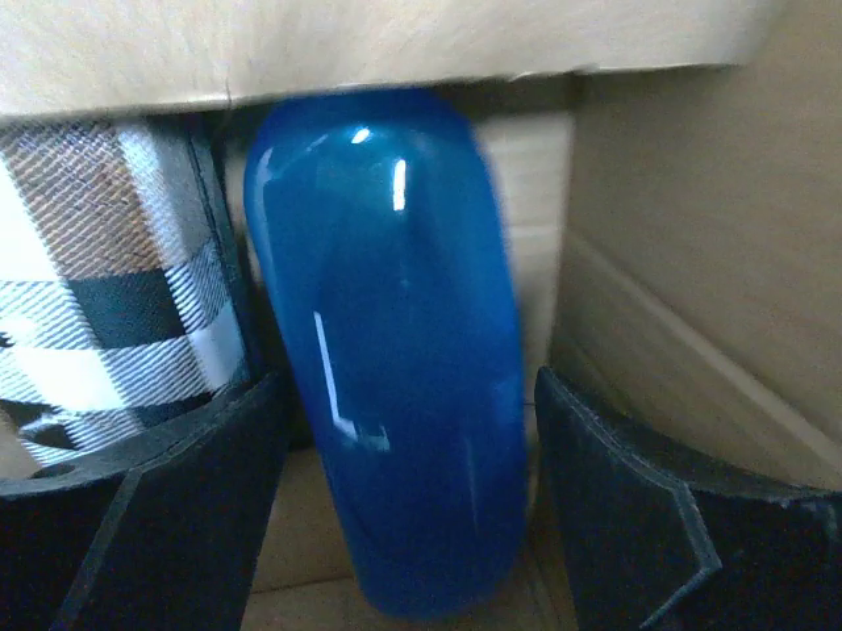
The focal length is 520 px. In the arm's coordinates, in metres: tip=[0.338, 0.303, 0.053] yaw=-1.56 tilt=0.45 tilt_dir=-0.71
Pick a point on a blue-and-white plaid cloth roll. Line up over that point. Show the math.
Blue-and-white plaid cloth roll: at (121, 338)
Where the gripper would land: (412, 376)
Gap right in the image ~ -0.064 m
Gap up in the image ~ 0.036 m
Image right, in the arm's axes = (cos(yaw), sin(yaw)) = (cos(-1.56), sin(-1.56)) = (0.011, -1.000)
Image up, in the arm's axes = (-sin(yaw), cos(yaw)) = (1.000, 0.011)
Move = gap right * image right + gap up * image up = -0.064 * (0.011, -1.000) + 0.036 * (1.000, 0.011) = (0.035, 0.064) m
Target = tip + move = (0.338, 0.303) + (0.035, 0.064) = (0.373, 0.367) m
Length of the move = sqrt(0.035**2 + 0.064**2) = 0.073 m
Lined up before the move (within 0.02 m)? 0.073 >= 0.02, so no
